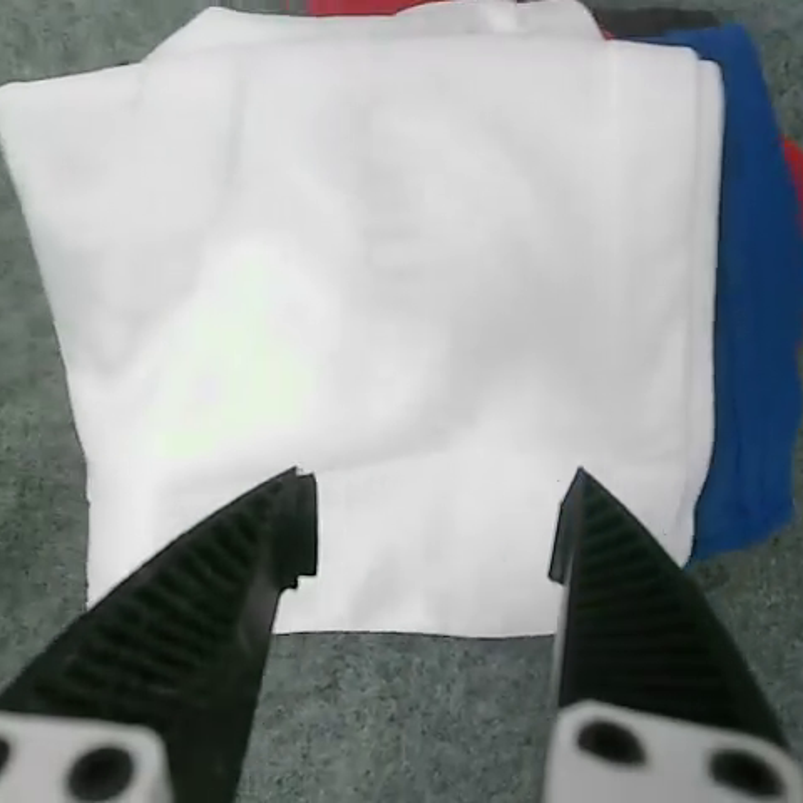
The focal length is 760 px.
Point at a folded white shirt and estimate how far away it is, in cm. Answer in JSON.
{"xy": [385, 251], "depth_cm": 18.7}
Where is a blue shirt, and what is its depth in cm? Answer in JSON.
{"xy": [756, 333], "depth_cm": 19.0}
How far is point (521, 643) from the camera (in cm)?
26.9
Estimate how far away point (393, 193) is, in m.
0.185
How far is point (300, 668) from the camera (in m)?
0.267
